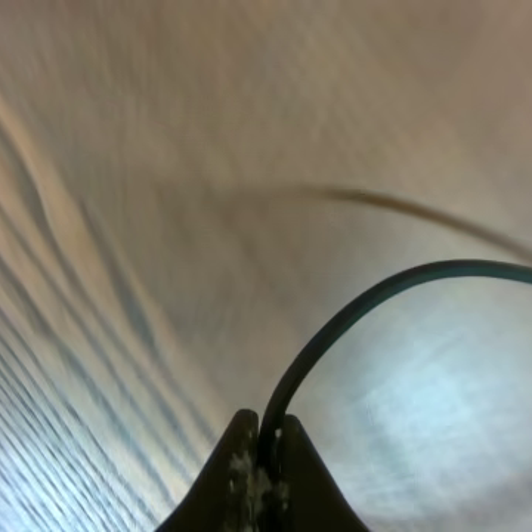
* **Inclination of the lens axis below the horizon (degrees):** 86°
